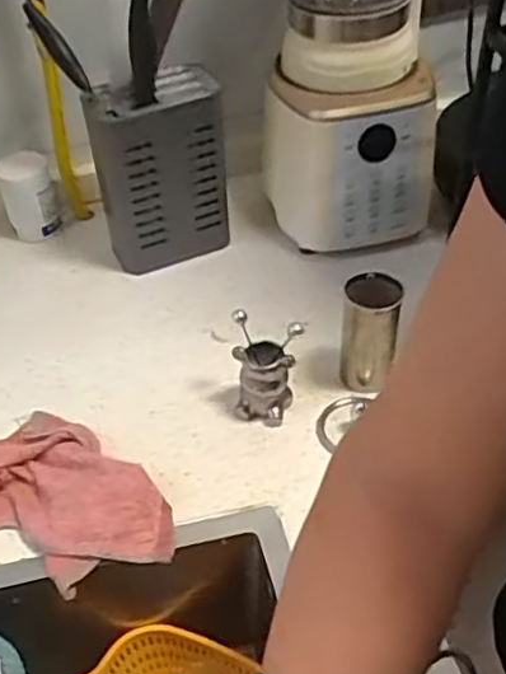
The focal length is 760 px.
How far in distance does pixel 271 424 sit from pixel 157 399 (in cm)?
12.9

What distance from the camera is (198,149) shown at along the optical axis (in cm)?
88.0

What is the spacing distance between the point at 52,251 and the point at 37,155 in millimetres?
121

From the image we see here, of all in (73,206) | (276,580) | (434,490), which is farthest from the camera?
(73,206)

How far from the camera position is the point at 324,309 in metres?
0.90

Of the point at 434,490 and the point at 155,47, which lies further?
the point at 155,47

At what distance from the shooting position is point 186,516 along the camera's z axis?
703 millimetres

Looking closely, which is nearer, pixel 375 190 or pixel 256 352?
pixel 256 352

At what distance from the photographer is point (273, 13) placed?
0.99 metres

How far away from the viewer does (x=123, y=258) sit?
1.00 m

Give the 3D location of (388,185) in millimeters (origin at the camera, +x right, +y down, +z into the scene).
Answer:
(154, -173, 894)

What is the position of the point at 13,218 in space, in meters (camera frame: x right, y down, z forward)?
(-0.315, -0.156, 0.992)

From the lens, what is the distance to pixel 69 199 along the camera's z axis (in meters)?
1.04

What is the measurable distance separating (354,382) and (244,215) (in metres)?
0.44

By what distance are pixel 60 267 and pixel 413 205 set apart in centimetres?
44.3

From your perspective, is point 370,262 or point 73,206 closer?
point 370,262

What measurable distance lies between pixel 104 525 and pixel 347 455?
1.182 ft

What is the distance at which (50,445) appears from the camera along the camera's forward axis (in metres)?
0.74

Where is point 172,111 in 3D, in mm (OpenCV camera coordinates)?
(-90, -248, 850)

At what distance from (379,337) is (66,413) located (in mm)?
333

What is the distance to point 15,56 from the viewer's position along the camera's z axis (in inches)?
41.81

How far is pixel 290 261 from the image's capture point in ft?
3.12

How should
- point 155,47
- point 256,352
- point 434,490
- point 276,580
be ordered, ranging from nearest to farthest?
point 434,490
point 276,580
point 256,352
point 155,47
